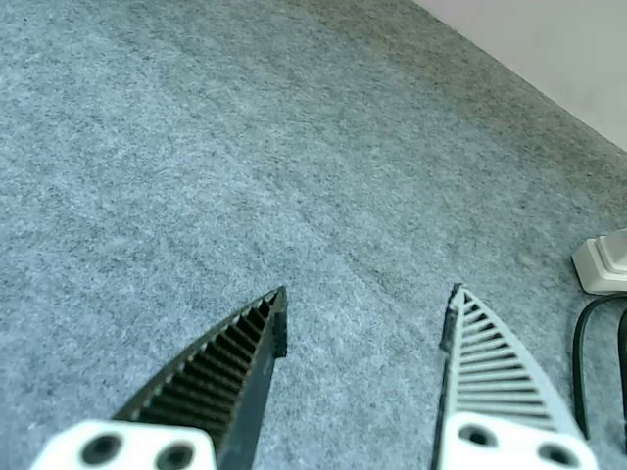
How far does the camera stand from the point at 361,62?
37.5 centimetres

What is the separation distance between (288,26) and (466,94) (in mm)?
164

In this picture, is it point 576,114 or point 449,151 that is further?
point 576,114

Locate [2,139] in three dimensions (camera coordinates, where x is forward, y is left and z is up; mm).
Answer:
(231, 163, 51)

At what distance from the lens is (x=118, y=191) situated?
0.750 ft

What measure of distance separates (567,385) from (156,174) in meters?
0.240

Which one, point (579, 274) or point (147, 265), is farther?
point (579, 274)

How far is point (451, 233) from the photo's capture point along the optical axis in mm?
271

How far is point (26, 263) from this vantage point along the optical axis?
0.193 meters

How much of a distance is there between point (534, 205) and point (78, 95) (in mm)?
303

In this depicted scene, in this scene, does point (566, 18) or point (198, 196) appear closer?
point (198, 196)

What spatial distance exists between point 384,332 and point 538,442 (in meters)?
0.144

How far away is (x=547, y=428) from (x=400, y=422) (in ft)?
0.402

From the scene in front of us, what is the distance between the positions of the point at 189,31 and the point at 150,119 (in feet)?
0.356

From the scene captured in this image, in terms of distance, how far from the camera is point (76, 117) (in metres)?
0.253

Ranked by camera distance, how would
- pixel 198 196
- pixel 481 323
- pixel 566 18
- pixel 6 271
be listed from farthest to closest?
pixel 566 18
pixel 198 196
pixel 6 271
pixel 481 323

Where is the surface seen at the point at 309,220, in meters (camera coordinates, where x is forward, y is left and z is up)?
(0.249, 0.003, 0.009)

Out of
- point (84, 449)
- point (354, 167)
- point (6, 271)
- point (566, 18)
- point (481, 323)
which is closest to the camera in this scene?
point (84, 449)

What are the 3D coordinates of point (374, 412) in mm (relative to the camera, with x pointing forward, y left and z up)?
(190, -26, -75)

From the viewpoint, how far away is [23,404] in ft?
0.526

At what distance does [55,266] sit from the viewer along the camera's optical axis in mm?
195

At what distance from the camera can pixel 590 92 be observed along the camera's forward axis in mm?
392

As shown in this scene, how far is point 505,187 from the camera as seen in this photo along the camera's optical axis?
12.34 inches
